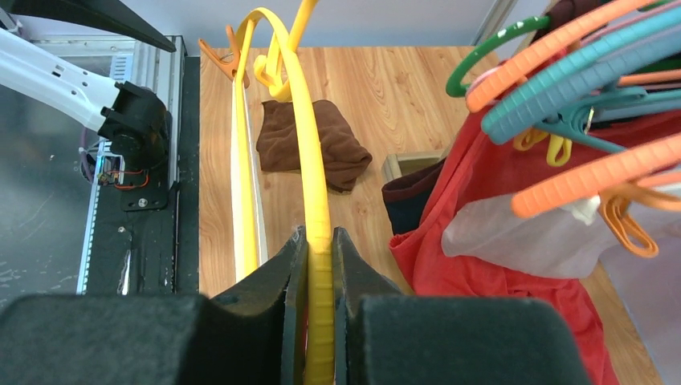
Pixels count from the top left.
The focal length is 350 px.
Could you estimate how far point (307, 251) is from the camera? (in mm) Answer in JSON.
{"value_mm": 120}
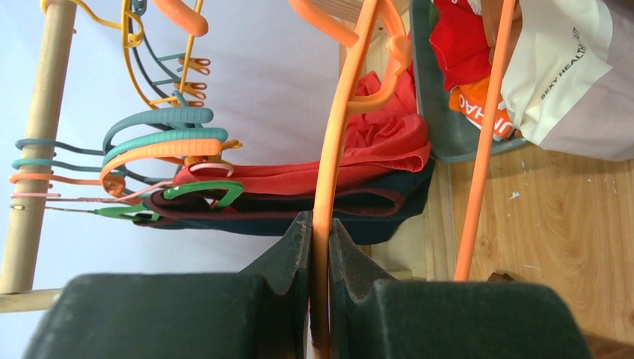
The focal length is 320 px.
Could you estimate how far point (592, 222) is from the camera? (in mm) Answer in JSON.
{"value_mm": 351}
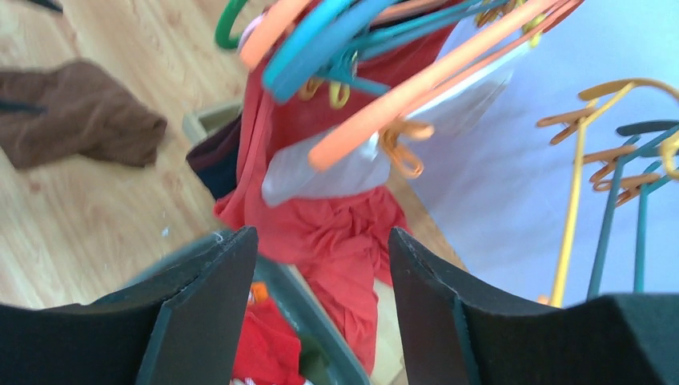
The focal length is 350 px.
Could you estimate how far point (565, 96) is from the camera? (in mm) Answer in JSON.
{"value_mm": 493}
